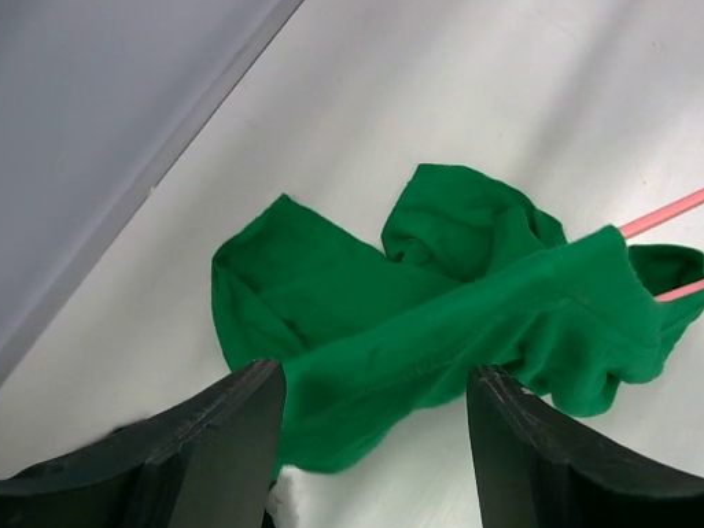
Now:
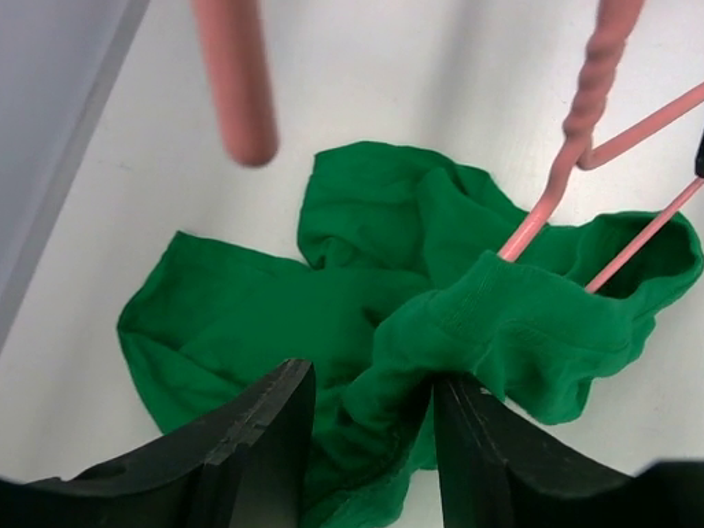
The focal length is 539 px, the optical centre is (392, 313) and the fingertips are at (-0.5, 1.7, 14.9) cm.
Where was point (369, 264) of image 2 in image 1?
[439, 270]
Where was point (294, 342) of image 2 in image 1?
[357, 314]
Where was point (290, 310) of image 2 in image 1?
[361, 288]
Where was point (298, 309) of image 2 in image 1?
[368, 289]
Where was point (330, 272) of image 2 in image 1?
[404, 266]
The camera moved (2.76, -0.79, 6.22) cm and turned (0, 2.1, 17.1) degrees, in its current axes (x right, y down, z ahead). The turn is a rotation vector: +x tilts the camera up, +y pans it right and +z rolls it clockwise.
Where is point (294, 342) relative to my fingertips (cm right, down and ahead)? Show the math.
Same point in image 1: (357, 314)
Lens distortion: small
With the camera's turn undone = (357, 314) rotated by (0, -2.1, -17.1) degrees = (339, 327)
Disparity in x = 339 - 294 = 45 px
Pixels from centre = 339 - 392 = -53 px
Depth = (focal length · move right - pixels from centre · move ahead) / disparity = (539 · 2.76 - (-53) · 6.22) / 45 = (1487.64 - (-329.66)) / 45 = 1817.3 / 45 = 40.4 cm
Right of the camera = (x - centre x) · depth / focal length = (294 - 392) · 40.4 / 539 = -7.3 cm
Down from the camera = (y - centre y) · depth / focal length = (342 - 313) · 40.4 / 539 = 2.2 cm
Offset = (right, down, depth) - fingertips = (-7.3, 2.2, 40.4) - (-0.5, 1.7, 14.9) = (-6.8, 0.5, 25.5) cm
Would closing now pinch that exact spot? no
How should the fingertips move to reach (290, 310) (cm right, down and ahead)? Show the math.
Same point in image 1: (361, 288)
Lens distortion: small
With the camera's turn undone = (361, 288) rotated by (0, -2.1, -17.1) degrees = (335, 301)
Disparity in x = 335 - 290 = 45 px
Pixels from centre = 335 - 392 = -57 px
Depth = (focal length · move right - pixels from centre · move ahead) / disparity = (539 · 2.76 - (-57) · 6.22) / 45 = (1487.64 - (-354.54)) / 45 = 1842.18 / 45 = 40.9 cm
Right of the camera = (x - centre x) · depth / focal length = (290 - 392) · 40.9 / 539 = -7.7 cm
Down from the camera = (y - centre y) · depth / focal length = (310 - 313) · 40.9 / 539 = -0.2 cm
Offset = (right, down, depth) - fingertips = (-7.7, -0.2, 40.9) - (-0.5, 1.7, 14.9) = (-7.2, -1.9, 26.0) cm
Would closing now pinch that exact spot? no
